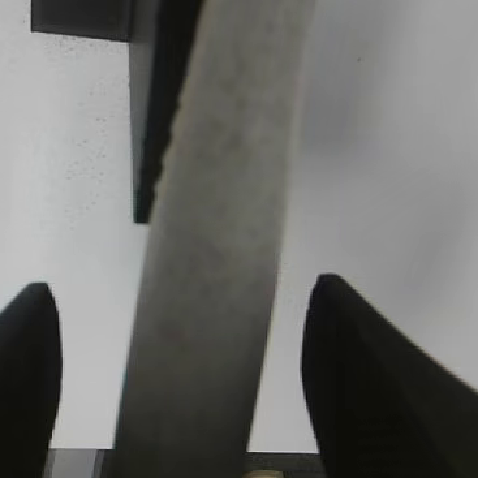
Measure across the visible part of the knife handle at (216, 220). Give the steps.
Physical span ~ 1.6 cm
Endpoints: (153, 211), (281, 231)
Span in the image = sqrt((281 - 153)**2 + (231 - 211)**2) = 130 px
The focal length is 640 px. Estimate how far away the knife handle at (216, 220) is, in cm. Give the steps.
Depth = focal length * physical span / span in the image = 640 * 1.6 / 130 = 7.9 cm
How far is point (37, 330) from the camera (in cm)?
9.9
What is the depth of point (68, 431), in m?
0.290
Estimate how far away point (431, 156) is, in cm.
24.1
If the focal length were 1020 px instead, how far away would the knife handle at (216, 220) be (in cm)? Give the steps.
Depth = focal length * physical span / span in the image = 1020 * 1.6 / 130 = 12.6 cm
